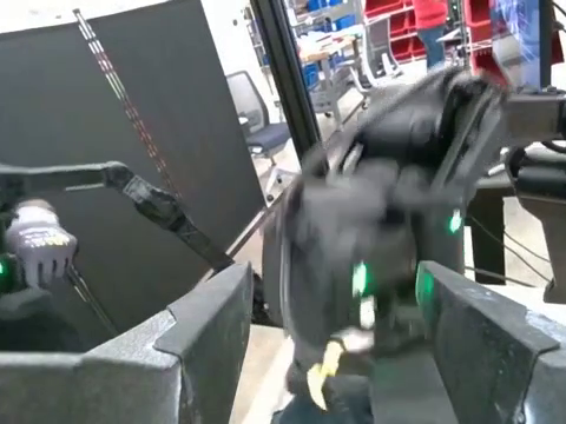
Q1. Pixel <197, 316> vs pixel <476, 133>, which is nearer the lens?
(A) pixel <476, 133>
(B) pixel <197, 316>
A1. (B) pixel <197, 316>

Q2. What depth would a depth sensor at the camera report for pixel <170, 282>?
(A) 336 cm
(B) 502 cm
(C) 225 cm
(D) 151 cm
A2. (C) 225 cm

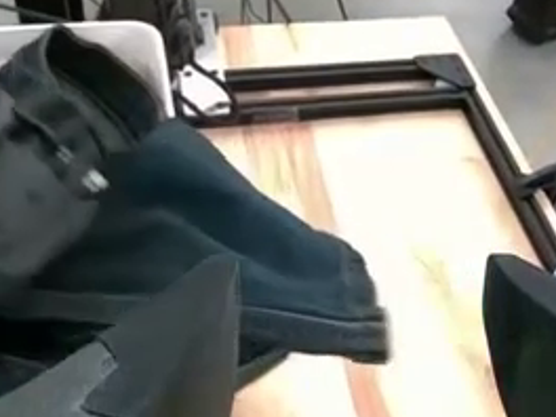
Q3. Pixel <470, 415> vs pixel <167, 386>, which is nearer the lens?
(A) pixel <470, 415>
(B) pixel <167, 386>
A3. (B) pixel <167, 386>

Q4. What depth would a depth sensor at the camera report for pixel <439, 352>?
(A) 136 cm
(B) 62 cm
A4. (B) 62 cm

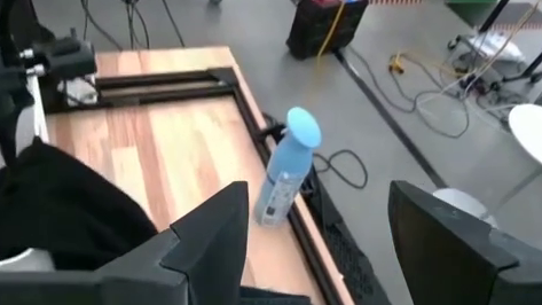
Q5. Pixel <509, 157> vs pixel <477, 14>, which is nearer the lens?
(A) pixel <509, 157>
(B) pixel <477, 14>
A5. (A) pixel <509, 157>

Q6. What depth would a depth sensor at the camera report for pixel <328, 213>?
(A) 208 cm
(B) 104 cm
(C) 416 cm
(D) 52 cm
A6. (B) 104 cm

